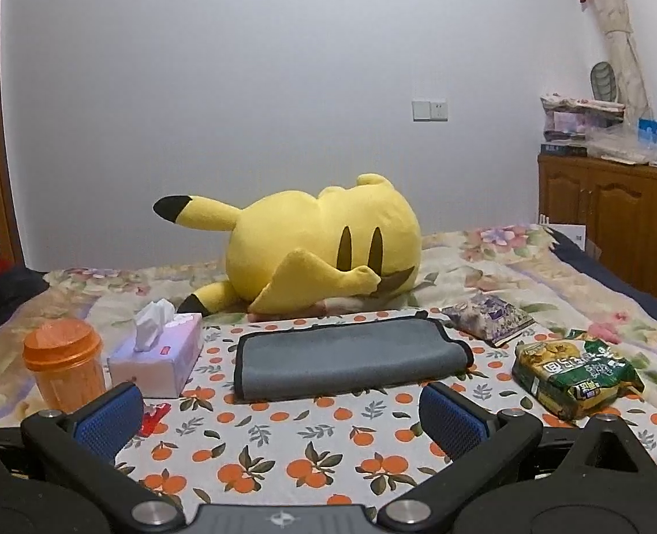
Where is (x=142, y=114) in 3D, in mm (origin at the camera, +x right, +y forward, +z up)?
(-778, 1637, 667)

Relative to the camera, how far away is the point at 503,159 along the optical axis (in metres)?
1.912

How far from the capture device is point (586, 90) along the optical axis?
1863mm

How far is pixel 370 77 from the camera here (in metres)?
1.744

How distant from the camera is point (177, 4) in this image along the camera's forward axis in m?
1.531

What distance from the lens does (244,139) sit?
1.739m

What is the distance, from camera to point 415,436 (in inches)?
15.89

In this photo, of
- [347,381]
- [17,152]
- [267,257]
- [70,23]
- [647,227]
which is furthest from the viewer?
[17,152]

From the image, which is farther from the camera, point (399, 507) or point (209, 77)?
point (209, 77)

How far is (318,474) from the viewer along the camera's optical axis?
1.173 ft

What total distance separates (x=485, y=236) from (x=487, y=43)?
1.187m

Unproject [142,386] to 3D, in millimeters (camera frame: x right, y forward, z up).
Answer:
(-225, 475, -145)

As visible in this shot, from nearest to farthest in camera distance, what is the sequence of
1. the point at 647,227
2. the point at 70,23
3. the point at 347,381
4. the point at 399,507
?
the point at 399,507
the point at 347,381
the point at 647,227
the point at 70,23

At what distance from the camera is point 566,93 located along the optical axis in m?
1.858

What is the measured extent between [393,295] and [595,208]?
4.147 feet

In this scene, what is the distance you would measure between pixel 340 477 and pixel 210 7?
1852mm

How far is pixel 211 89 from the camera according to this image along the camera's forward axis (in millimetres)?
1660

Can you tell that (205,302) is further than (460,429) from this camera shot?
Yes

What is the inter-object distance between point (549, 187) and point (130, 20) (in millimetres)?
2078

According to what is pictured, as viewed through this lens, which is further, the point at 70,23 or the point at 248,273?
the point at 70,23

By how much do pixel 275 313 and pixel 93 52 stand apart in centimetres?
158.6

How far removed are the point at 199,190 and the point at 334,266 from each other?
116.4cm

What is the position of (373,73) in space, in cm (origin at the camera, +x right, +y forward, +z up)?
(20.9, 174.0, 84.2)
